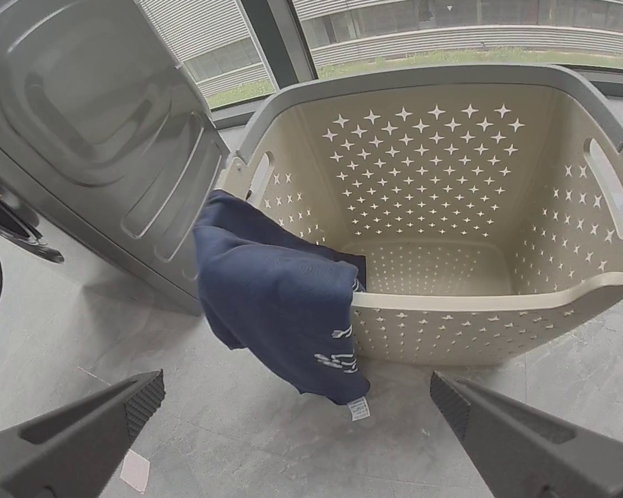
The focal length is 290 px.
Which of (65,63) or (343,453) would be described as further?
(343,453)

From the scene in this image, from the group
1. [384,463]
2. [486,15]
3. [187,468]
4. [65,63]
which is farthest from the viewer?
[486,15]

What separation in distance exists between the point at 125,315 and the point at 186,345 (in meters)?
0.246

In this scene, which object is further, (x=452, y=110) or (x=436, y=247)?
(x=436, y=247)

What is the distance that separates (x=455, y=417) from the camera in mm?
90

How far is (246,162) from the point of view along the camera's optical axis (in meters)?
0.299

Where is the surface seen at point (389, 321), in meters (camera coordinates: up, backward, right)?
(-0.059, -0.229, 0.063)

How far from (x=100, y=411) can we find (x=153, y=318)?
26.97 inches

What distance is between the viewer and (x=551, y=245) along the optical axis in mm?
317

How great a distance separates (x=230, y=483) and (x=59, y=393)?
0.609m

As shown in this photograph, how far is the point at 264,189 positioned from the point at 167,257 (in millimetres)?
270

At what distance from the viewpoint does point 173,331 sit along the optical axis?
61.3 cm

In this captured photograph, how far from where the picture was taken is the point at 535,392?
364 millimetres

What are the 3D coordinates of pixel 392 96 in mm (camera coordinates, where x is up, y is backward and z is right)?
(178, -309, 97)

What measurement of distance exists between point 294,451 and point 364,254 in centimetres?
38.0

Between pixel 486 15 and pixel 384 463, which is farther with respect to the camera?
pixel 486 15

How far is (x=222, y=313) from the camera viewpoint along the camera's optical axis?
216 millimetres

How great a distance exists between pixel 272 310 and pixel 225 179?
146 mm

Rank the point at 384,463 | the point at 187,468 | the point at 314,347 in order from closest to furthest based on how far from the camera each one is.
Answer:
the point at 314,347 < the point at 384,463 < the point at 187,468

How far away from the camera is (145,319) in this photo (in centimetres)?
65.2

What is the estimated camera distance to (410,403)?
420mm

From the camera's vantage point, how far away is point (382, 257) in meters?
0.559

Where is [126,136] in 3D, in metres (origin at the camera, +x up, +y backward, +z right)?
(0.178, -0.385, -0.293)
